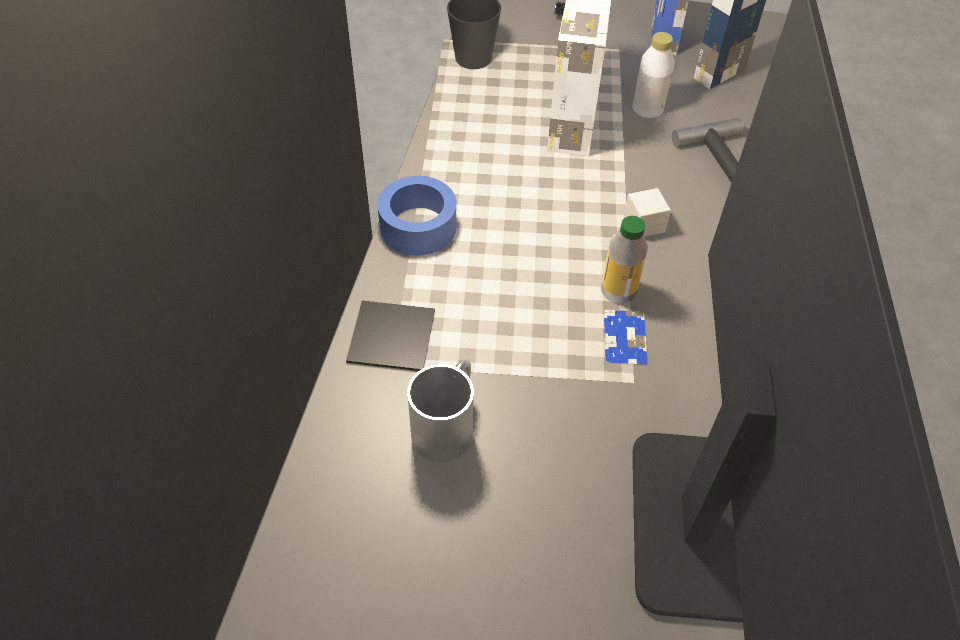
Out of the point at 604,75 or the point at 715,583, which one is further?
the point at 604,75

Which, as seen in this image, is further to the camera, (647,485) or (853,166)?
(647,485)

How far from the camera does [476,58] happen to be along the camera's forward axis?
1.49 meters

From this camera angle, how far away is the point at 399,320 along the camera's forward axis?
1.17 meters

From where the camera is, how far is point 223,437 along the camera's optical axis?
158.6 centimetres

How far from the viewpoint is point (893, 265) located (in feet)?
8.23

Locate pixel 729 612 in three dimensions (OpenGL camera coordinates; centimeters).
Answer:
(26.3, -30.9, -93.7)

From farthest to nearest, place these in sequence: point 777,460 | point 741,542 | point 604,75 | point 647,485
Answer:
point 604,75, point 647,485, point 741,542, point 777,460

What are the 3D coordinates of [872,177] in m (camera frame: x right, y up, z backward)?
(1.206, 0.438, -2.727)

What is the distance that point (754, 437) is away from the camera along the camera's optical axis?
80.1cm

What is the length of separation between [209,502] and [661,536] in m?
0.90

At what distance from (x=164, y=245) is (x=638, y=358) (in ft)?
2.20

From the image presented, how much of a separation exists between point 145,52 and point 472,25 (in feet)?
1.75

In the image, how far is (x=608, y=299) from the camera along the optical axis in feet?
3.95

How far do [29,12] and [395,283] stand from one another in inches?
21.11

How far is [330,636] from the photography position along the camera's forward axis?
924 millimetres

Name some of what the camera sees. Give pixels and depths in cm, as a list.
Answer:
- card (625, 337): 116.6 cm
- tile (391, 335): 115.7 cm

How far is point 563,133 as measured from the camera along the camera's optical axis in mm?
1352
